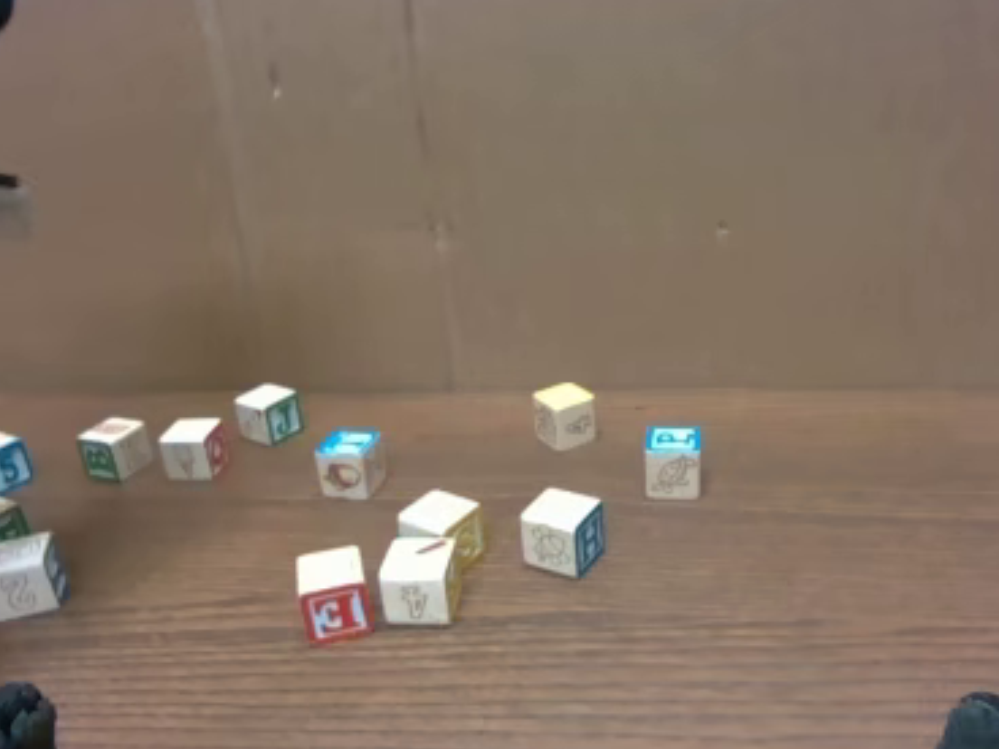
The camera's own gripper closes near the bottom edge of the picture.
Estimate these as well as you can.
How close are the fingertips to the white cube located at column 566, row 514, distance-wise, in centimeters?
About 33.9 centimeters from the white cube located at column 566, row 514.
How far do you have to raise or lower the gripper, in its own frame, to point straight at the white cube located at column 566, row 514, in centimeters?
The TCP, moving up or down in the gripper's own frame to center on the white cube located at column 566, row 514, needs to go 15.4 centimeters down.
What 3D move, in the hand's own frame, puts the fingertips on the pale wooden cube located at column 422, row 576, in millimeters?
Using the gripper's own axes, the move from the fingertips to the pale wooden cube located at column 422, row 576 is 45 millimeters to the left, 160 millimeters down and 257 millimeters forward.
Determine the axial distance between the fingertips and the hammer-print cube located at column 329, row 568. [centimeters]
26.4 centimeters forward.
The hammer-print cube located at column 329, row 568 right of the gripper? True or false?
False
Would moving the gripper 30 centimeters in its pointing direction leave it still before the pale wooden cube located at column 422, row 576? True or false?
False
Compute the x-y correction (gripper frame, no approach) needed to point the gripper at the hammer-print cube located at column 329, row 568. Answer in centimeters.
The alignment correction needed for the hammer-print cube located at column 329, row 568 in the tool frame is 8.8 centimeters to the left and 16.1 centimeters down.
